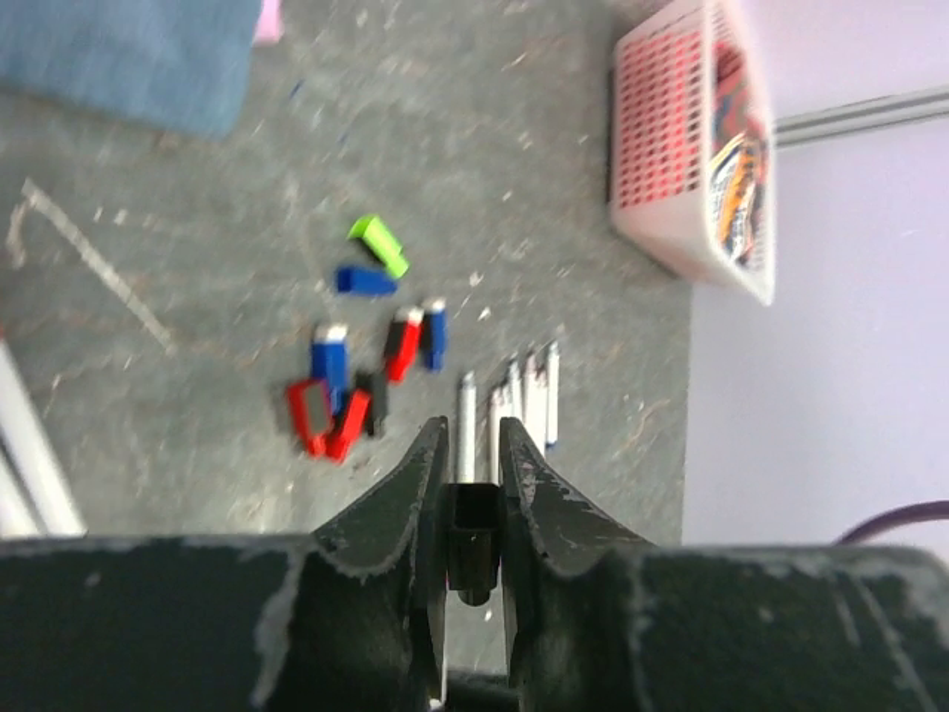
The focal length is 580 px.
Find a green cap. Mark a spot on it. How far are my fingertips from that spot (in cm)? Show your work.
Where the fingertips would meet: pixel (474, 430), depth: about 14.9 cm
Green cap: pixel (371, 229), depth: about 28.5 cm
Forward = object depth - fingertip depth = 28.5 - 14.9 = 13.6 cm
Right of the fingertips: about -5.3 cm
Down from the fingertips: about -8.1 cm
Distance = sqrt(forward^2 + right^2 + down^2) = sqrt(13.6^2 + (-5.3)^2 + (-8.1)^2) = 16.7 cm
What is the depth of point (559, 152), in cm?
48.0
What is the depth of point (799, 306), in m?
0.768
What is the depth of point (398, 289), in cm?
31.9
